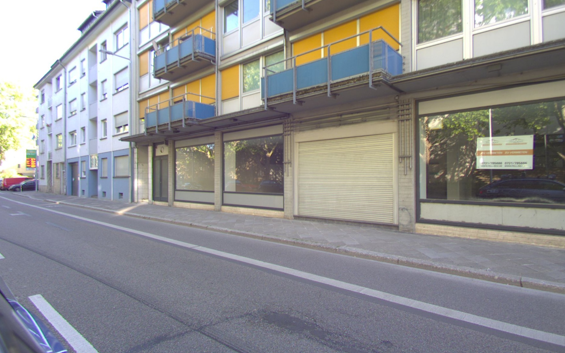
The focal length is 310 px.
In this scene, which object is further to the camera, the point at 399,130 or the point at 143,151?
the point at 143,151

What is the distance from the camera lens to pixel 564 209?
609 cm

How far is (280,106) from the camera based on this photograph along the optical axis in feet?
30.7

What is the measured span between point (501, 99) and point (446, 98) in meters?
1.12

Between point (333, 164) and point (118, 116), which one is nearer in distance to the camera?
point (333, 164)

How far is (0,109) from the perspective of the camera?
74.3 meters

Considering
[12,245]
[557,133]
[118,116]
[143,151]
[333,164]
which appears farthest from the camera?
[118,116]

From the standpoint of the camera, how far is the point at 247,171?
1962 centimetres

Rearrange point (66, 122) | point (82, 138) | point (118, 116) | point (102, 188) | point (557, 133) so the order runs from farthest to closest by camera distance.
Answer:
1. point (66, 122)
2. point (82, 138)
3. point (102, 188)
4. point (118, 116)
5. point (557, 133)

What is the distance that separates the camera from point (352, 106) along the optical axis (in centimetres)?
892

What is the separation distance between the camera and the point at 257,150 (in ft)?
66.6

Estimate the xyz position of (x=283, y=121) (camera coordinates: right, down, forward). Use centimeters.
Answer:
(4, -190, 1077)

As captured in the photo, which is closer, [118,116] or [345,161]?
[345,161]

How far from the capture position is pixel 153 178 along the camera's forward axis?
56.0ft

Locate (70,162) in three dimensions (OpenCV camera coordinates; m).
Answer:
(-19.42, -1.20, 27.69)

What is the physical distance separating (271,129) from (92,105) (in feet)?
66.5

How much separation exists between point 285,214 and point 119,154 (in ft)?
48.2

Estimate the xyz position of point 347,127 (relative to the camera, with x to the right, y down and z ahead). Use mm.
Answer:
(1952, -1428, 9173)

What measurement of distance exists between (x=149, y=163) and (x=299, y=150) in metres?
10.7

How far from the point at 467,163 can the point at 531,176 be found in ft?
22.1

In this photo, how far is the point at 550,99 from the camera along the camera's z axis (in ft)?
20.6

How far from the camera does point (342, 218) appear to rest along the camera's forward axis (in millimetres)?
9289

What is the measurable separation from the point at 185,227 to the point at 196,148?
19.5ft
